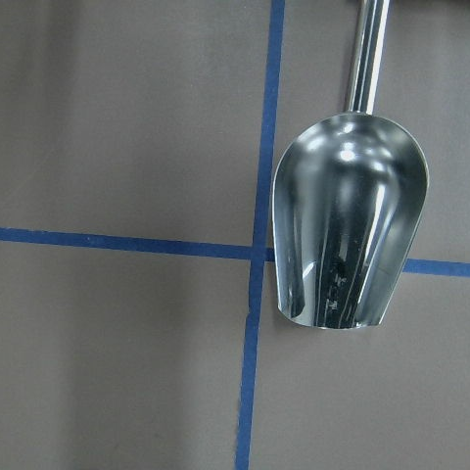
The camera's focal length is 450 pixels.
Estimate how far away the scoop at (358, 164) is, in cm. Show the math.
True span ≈ 9.2 cm
Edge pixels: (277, 164), (426, 164)
Span in pixels = 426 - 277 = 149 px
Depth = focal length × true span / span in pixels = 450 × 9.2 / 149 = 27.8 cm
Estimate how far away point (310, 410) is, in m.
0.328
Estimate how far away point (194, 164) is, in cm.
33.7
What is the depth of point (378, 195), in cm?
29.0
